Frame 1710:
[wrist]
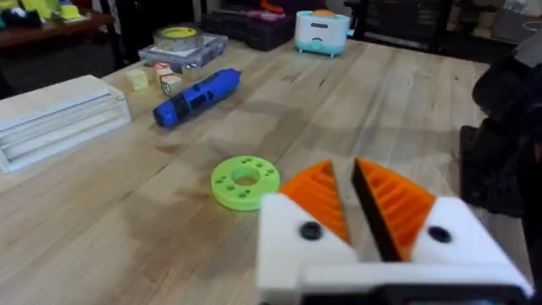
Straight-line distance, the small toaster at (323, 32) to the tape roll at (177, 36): 35 centimetres.
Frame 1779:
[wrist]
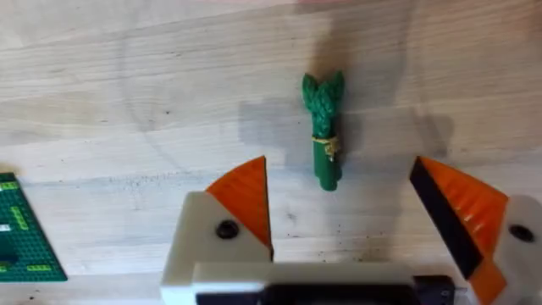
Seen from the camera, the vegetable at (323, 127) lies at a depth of 26 centimetres.
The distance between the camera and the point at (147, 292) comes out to 40 centimetres.
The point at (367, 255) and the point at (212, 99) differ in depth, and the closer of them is the point at (212, 99).
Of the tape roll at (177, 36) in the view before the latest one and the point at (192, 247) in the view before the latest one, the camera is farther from the tape roll at (177, 36) in the view before the latest one.
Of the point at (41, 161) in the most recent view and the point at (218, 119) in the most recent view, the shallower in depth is the point at (218, 119) in the most recent view.
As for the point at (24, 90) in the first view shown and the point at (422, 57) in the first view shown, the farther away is the point at (24, 90) in the first view shown.
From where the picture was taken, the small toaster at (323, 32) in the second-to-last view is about 77 centimetres away.
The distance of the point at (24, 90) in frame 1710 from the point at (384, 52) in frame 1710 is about 265 centimetres.
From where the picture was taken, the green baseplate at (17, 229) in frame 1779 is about 37 centimetres away.
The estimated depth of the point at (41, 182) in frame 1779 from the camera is 34 centimetres.
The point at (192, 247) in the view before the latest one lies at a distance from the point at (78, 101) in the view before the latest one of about 32 centimetres.
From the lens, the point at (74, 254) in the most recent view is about 39 centimetres away.
